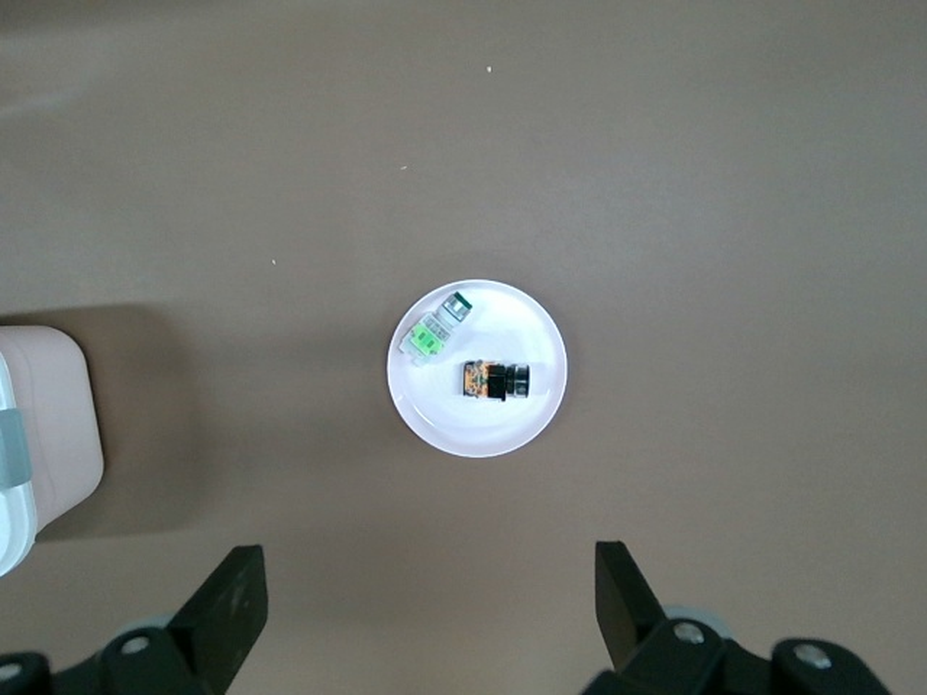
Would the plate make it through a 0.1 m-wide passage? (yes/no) No.
